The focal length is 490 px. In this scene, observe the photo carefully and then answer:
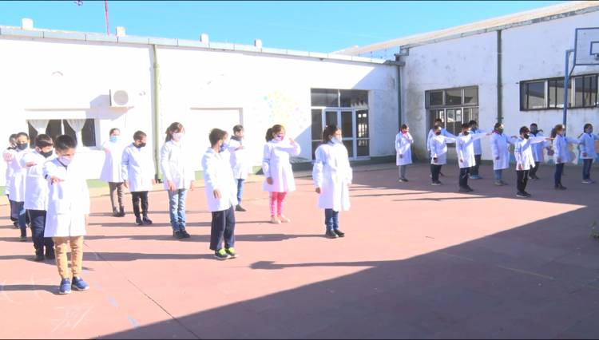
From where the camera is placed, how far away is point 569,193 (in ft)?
36.9

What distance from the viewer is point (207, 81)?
1587 cm

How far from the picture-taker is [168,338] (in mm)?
3955

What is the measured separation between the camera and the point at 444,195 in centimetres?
1148

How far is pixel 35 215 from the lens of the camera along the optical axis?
6.45 m

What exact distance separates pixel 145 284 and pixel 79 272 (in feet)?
2.35

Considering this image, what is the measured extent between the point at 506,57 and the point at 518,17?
899 centimetres

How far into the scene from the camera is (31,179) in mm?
6418

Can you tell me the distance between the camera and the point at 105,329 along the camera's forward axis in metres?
4.19

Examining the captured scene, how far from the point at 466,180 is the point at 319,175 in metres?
6.13

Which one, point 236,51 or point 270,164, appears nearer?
point 270,164

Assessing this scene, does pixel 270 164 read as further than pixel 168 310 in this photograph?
Yes

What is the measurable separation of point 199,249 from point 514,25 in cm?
1576

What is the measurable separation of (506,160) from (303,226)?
7.06 meters

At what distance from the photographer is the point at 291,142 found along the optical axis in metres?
8.27

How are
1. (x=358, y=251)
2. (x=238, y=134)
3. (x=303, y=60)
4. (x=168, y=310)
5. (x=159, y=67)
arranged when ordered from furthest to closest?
(x=303, y=60) → (x=159, y=67) → (x=238, y=134) → (x=358, y=251) → (x=168, y=310)

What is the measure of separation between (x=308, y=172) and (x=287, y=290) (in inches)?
497

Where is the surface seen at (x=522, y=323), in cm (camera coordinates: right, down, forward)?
(189, 130, 415)

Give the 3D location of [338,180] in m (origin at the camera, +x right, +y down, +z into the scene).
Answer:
(0.58, 0.16, 7.29)

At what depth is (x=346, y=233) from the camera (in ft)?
25.2

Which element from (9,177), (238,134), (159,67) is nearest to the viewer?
(9,177)

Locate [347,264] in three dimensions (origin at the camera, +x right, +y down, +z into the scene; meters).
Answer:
(0.59, 1.15, 5.94)
